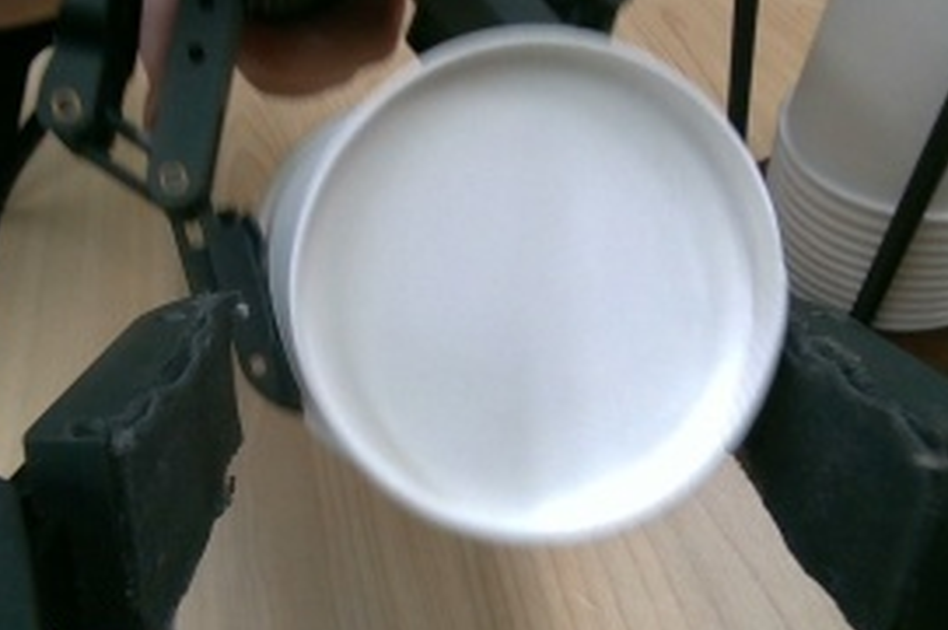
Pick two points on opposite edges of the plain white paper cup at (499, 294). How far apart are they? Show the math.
Physical size ≈ 6.1 cm
Opposite edges: (292, 356), (772, 214)
Size in pixels = √((772 − 292)² + (356 − 214)²) = 501 px
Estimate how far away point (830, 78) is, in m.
0.200
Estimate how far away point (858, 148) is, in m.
0.198
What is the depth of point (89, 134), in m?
0.135
